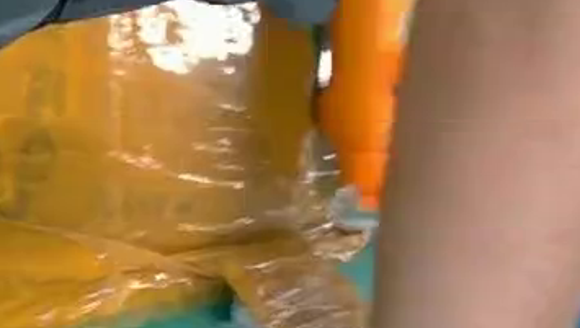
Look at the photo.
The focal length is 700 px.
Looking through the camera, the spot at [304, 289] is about 40.8 cm away.
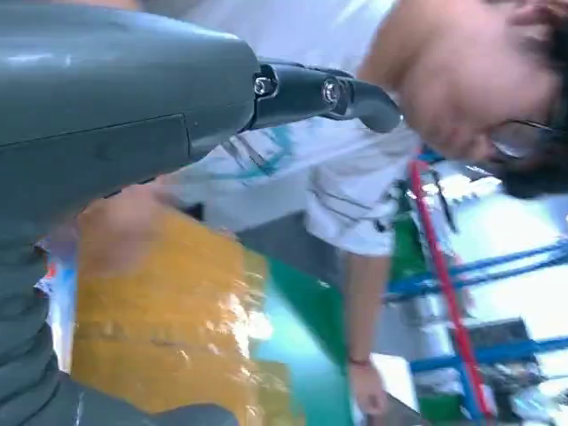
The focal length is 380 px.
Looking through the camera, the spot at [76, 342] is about 28.5 cm away.
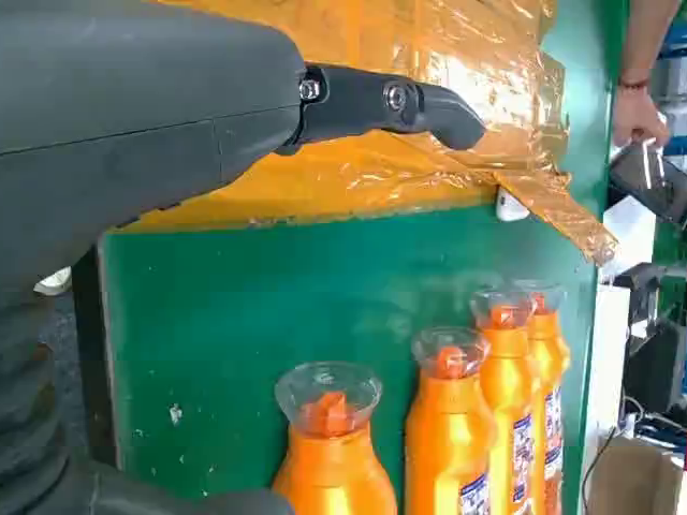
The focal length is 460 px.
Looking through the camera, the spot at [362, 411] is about 26.3 cm away.
